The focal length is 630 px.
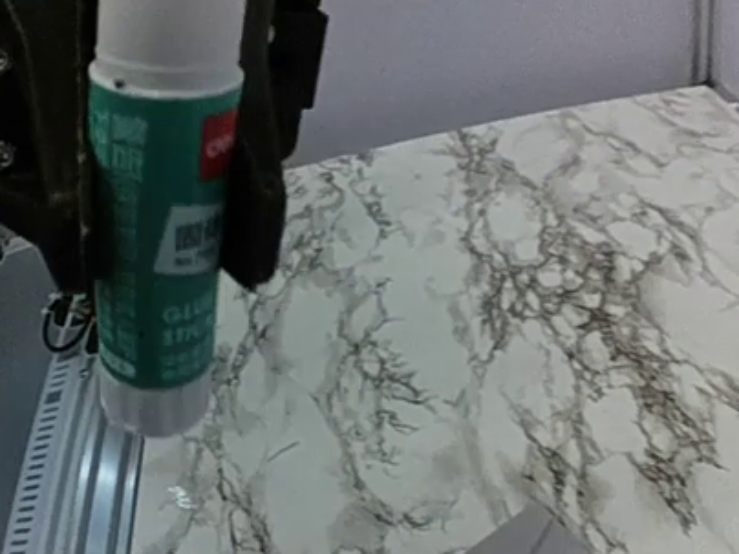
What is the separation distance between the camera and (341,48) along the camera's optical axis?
738 millimetres

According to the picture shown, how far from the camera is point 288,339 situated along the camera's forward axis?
548 mm

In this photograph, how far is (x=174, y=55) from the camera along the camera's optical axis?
2.58 inches

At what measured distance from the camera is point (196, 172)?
7.5 centimetres

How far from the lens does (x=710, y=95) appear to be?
729 millimetres

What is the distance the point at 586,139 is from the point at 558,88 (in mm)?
148

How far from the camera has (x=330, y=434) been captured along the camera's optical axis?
0.46 metres

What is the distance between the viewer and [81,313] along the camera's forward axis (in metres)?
0.62

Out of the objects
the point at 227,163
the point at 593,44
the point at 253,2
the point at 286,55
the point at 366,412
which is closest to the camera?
the point at 227,163

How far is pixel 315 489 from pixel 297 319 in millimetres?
180

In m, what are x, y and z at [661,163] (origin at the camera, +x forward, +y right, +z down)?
(0.635, 0.318, -0.127)

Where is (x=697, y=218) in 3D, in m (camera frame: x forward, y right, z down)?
(0.561, 0.320, -0.061)

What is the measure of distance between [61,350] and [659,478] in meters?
0.57

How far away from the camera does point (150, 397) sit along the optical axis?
0.09m

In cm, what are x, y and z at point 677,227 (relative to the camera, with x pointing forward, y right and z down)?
(55.6, 29.4, -5.1)

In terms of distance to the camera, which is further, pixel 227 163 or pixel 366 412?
pixel 366 412

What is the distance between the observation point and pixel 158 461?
0.47 m

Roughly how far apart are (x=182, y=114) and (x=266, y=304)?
1.731 feet

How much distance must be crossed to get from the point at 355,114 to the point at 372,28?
11.7cm

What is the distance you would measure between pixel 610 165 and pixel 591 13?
0.803 ft

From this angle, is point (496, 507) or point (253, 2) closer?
point (253, 2)

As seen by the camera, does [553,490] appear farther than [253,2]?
Yes

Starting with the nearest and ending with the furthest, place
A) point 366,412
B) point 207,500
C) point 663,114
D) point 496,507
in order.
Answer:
point 496,507, point 207,500, point 366,412, point 663,114
